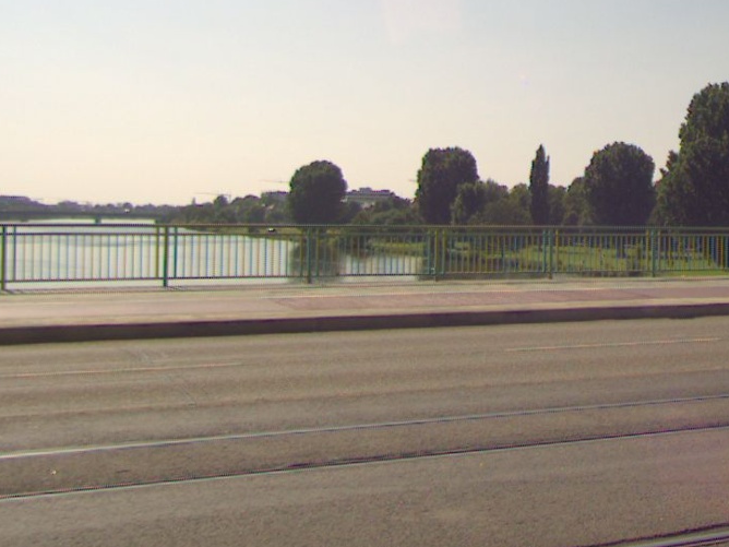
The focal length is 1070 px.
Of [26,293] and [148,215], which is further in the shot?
[148,215]

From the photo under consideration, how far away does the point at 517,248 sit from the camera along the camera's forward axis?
21.8 m

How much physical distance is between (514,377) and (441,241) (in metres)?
12.7

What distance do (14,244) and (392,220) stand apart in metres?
6.40

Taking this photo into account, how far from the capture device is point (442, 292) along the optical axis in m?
17.4

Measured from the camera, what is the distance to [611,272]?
21.3m

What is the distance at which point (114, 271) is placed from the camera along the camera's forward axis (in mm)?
19623

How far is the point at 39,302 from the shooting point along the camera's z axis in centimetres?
1593

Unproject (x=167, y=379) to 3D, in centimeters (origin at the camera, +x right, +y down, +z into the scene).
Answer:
(-165, 87, 1006)

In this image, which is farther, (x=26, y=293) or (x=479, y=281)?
(x=479, y=281)

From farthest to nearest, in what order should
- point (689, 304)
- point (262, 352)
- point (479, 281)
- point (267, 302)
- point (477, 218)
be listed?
point (477, 218)
point (479, 281)
point (689, 304)
point (267, 302)
point (262, 352)

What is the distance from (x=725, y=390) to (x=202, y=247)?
1332cm

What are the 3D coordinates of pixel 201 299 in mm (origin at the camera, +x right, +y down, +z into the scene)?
(-2278, 339, 16627)

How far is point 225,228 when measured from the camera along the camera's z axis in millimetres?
20474

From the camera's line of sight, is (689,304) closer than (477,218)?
Yes

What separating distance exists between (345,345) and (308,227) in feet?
27.8

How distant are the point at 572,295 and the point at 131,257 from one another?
7.74 m

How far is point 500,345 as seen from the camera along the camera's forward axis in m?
12.2

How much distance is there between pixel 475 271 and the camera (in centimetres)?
2155

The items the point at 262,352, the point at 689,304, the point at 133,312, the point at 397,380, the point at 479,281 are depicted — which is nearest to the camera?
the point at 397,380

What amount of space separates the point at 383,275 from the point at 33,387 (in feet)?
37.0

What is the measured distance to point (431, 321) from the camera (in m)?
15.1

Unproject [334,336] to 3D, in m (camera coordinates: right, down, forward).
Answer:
(-0.31, 0.72, 13.28)
